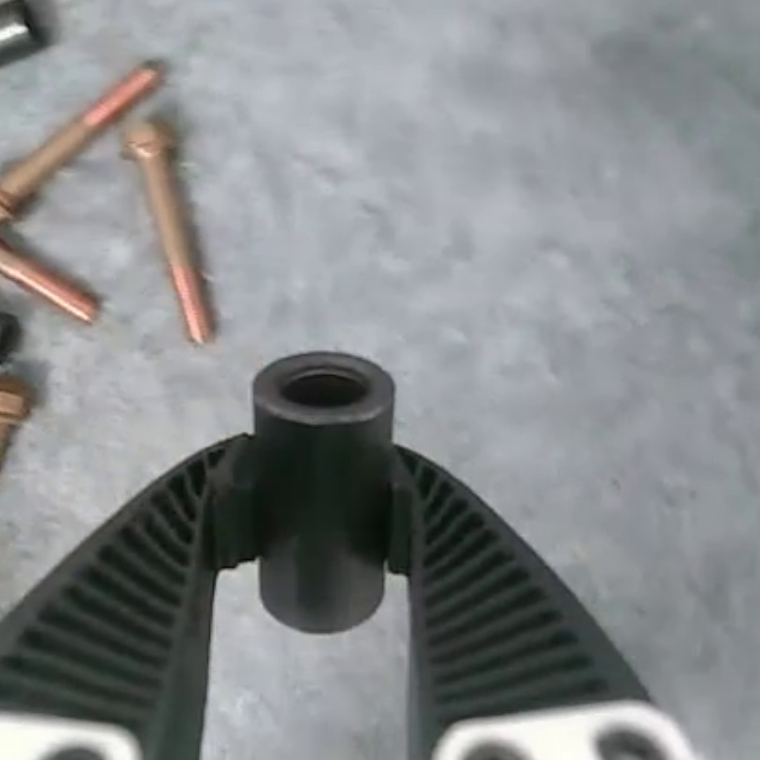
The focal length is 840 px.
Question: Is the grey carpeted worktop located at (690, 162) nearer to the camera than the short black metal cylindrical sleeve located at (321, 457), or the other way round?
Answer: the short black metal cylindrical sleeve

